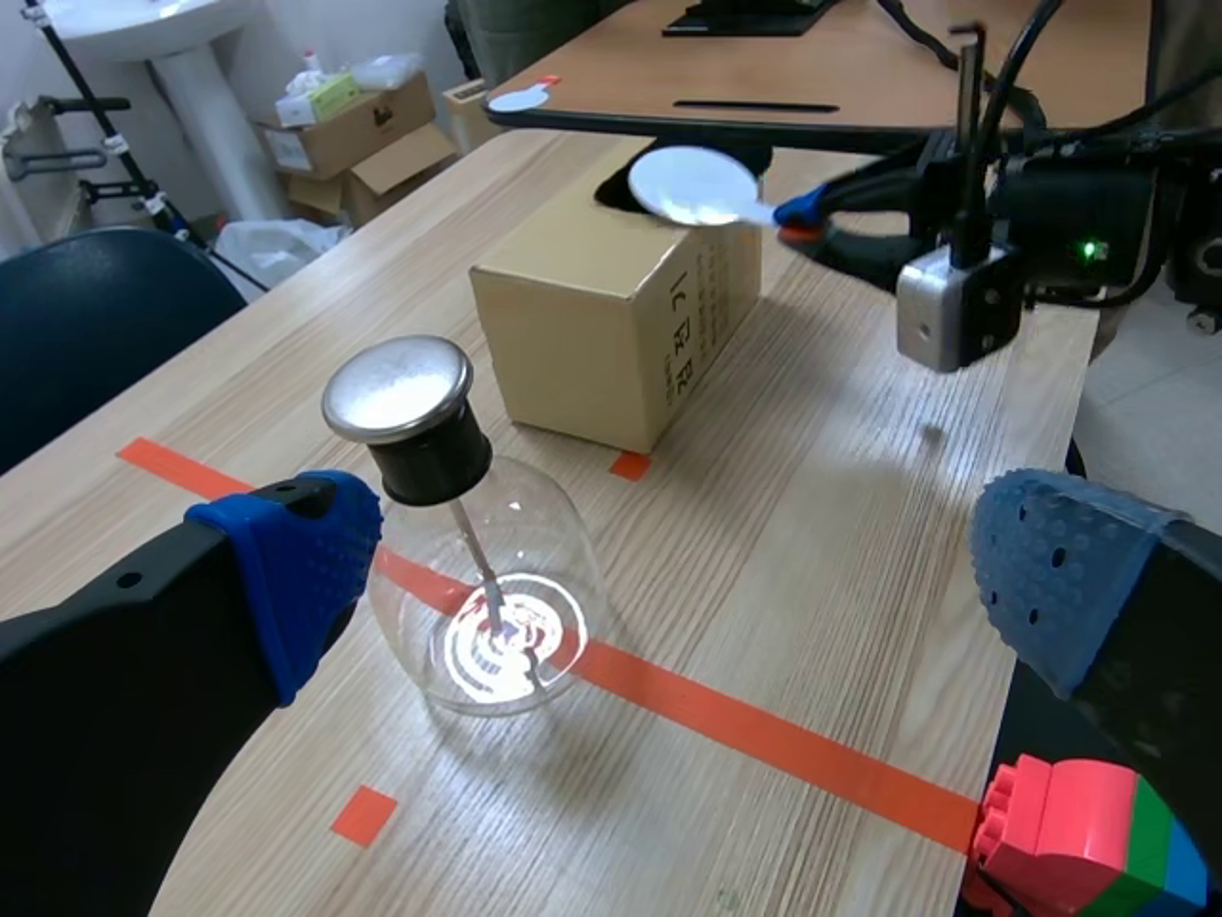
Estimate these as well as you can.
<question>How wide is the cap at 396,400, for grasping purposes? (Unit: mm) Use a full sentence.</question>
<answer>The true width of the cap at 396,400 is 57 mm.</answer>
